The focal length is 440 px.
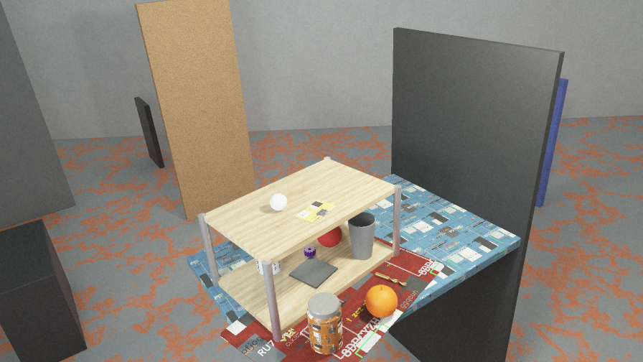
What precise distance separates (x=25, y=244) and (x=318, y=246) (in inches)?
60.54

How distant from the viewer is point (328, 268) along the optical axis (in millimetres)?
1116

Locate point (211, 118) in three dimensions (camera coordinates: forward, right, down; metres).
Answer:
(2.731, -0.676, -0.386)

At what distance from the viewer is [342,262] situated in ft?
3.751

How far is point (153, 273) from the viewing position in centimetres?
244.7

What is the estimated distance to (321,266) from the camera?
112.8cm

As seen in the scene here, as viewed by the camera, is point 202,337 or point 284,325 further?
point 202,337

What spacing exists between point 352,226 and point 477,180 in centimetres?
43.0

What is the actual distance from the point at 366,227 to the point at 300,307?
24.7 centimetres

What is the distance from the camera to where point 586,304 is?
2053mm

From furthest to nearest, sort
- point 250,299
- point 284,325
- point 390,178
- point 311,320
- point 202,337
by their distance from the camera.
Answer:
point 202,337, point 390,178, point 250,299, point 284,325, point 311,320

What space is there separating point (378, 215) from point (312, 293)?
40.1 cm

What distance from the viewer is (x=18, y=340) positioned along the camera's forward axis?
180.7 cm

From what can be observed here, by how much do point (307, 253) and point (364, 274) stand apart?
0.161 metres

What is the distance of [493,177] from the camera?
4.035 ft

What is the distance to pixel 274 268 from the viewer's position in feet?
3.611

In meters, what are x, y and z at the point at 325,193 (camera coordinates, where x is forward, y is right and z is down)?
(1.077, 0.010, 0.030)

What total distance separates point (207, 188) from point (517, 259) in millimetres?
2097

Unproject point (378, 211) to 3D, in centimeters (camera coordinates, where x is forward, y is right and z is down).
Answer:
(137.8, 17.7, 9.4)

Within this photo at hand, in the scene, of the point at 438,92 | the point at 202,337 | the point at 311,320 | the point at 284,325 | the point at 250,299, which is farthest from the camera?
the point at 202,337

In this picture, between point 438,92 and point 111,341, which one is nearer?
point 438,92

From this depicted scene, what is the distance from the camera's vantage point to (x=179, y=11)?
2405 millimetres

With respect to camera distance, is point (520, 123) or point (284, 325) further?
point (520, 123)
